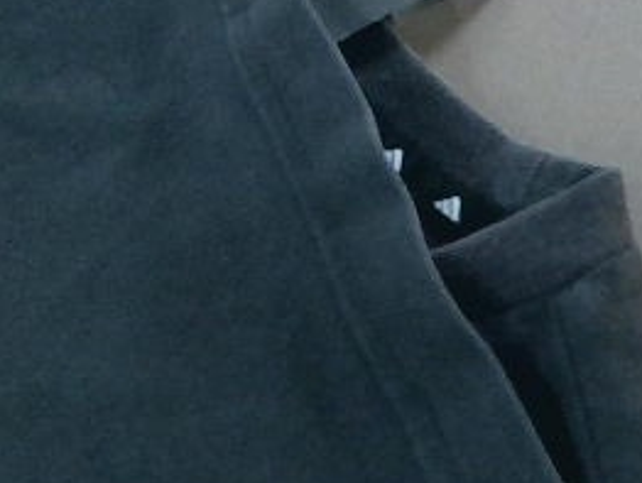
what depth is point (221, 243) at
(Unit: millimetres)
Answer:
236 mm
What's the distance from my viewpoint to point (109, 177), in millimetres?
Answer:
253 mm
Please identify which of point (471, 96) and point (437, 467) is nearest the camera.
Answer:
point (437, 467)
From the camera, how far is point (322, 216), in millimetres?
Answer:
228 mm
More than 300 mm between the camera and point (35, 192)? Yes or no?
Answer:
no
How far back from the lens is point (278, 207), in millimetres?
Answer:
235 mm
